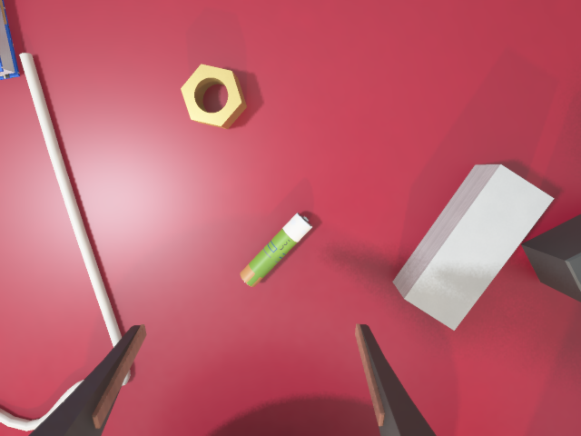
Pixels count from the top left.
How far away does the nut at (201, 86) sit from the point where this was shot? Report lengths in mm. Just the number.
Answer:
178
What distance separates the spot at pixel (457, 297) from the camera? Report lengths in mm. Just the number.
Answer:
166
I'm trying to figure out how much farther back the spot at pixel (164, 412) is than the spot at pixel (164, 5). Any idea? Report lengths in mm. Just the number.
Answer:
29
Roughly how far is the block at (470, 242) from the battery at (276, 250) in the actual scene? Report lengths in mm. Just the number.
Answer:
89
Guess how far the battery at (276, 250) is from the lens. Report lengths in mm. Just the number.
Answer:
184
In the actual world, the nut at (201, 86) is how far from the spot at pixel (164, 412)? Report lengths in mm. Just the number.
Answer:
180
How far back from the lens is the block at (470, 242)? Report lengths in mm. Just the number.
Answer:
162
What's the camera's distance to the spot at pixel (358, 179)? Report lengths in mm. Just the number.
Answer:
187
